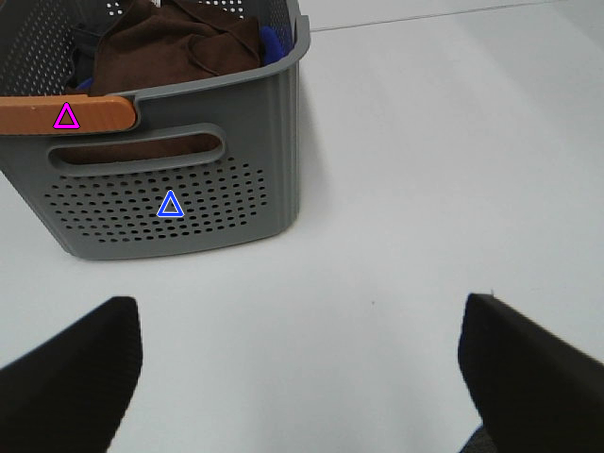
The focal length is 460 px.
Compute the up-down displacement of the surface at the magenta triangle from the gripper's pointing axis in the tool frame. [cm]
Up: 2.2cm.
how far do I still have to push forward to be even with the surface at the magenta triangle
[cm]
18.7cm.
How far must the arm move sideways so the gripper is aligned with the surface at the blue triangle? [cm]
Left: 10.1cm.
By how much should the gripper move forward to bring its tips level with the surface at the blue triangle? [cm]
25.2cm.
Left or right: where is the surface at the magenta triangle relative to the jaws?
Left.
